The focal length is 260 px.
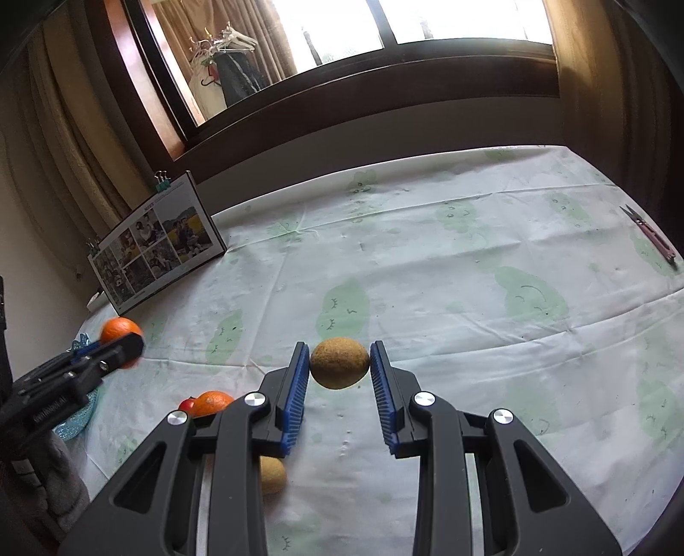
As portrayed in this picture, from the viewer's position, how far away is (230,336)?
9.45 inches

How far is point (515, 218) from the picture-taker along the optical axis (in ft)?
0.711

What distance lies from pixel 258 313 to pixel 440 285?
170mm

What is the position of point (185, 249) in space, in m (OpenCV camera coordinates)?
(-0.246, -0.053, 0.365)

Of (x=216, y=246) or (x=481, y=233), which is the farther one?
(x=216, y=246)

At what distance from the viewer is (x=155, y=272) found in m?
0.371

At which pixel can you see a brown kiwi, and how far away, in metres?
(339, 362), 0.108 metres

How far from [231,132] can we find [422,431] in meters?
0.776

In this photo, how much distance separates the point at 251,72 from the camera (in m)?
1.282

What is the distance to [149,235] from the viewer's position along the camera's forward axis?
0.347 metres

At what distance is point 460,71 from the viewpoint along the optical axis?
41.9 centimetres

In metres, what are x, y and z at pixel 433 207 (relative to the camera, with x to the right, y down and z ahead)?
(0.105, -0.083, 0.273)

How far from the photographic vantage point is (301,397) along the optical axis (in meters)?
0.092

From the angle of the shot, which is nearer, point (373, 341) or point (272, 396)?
point (272, 396)

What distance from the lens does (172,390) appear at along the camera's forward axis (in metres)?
0.212

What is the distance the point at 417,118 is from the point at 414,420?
2.114 ft

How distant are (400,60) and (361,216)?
0.557 m

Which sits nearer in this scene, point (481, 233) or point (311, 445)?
point (311, 445)
